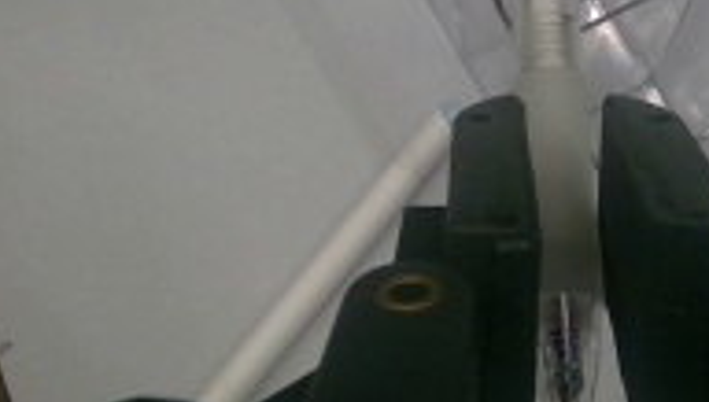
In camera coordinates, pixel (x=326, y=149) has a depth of 29.8 cm.
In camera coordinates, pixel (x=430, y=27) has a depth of 30.5 cm.
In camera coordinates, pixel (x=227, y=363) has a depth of 27.8 cm.
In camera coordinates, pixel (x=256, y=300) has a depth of 28.8 cm.
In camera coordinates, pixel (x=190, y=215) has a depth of 29.9 cm.
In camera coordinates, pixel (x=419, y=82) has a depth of 29.9 cm.
